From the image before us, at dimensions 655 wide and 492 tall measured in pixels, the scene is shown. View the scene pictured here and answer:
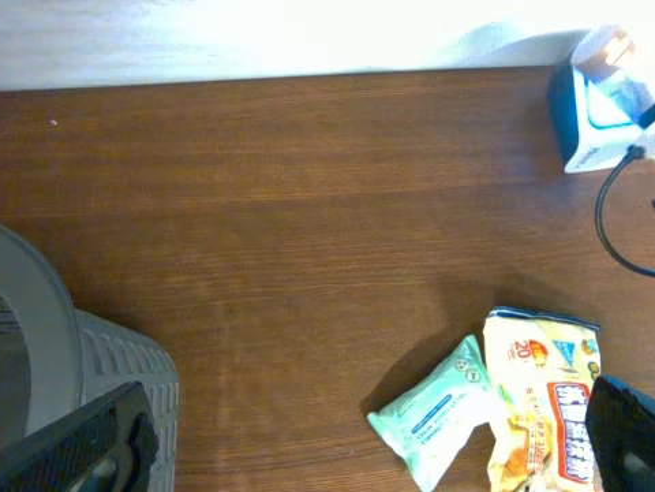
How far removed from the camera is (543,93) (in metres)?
0.513

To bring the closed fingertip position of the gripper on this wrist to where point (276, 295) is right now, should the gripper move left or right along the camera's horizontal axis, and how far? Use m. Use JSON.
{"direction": "left", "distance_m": 0.060}

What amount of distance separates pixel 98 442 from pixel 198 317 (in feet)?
1.283

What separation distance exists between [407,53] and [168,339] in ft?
1.309

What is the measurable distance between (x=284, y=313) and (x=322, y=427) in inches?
4.62

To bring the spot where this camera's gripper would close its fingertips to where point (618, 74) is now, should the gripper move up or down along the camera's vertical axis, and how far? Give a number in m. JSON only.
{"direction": "up", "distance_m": 0.184}

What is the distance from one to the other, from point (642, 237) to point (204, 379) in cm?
50.0

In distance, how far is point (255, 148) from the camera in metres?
0.503

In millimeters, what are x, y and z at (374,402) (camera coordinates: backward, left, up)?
(-438, -48, -156)

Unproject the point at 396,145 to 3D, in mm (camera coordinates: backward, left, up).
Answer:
(-501, -79, 114)

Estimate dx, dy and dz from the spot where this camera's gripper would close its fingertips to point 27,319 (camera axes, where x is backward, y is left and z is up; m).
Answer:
(-0.102, 0.133, 0.004)

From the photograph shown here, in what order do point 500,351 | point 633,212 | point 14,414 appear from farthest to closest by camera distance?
1. point 633,212
2. point 14,414
3. point 500,351

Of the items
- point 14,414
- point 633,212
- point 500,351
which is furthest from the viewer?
point 633,212

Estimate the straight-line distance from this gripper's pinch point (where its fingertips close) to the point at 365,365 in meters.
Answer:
0.363

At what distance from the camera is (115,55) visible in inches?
18.87

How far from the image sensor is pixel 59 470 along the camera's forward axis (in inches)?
2.89

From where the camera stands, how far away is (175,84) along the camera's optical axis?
523 millimetres

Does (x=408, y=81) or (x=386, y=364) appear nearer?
(x=386, y=364)

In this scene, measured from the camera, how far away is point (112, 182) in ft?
1.631

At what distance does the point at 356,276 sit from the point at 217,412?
0.189 metres

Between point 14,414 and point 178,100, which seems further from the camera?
point 178,100

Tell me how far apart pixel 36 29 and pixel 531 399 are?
574 millimetres

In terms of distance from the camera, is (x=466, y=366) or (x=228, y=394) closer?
(x=466, y=366)

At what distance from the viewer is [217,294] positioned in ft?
1.531

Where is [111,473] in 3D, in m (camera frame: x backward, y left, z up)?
(-0.088, 0.041, -0.043)

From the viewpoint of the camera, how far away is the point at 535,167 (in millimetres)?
492

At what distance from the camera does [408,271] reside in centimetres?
46.7
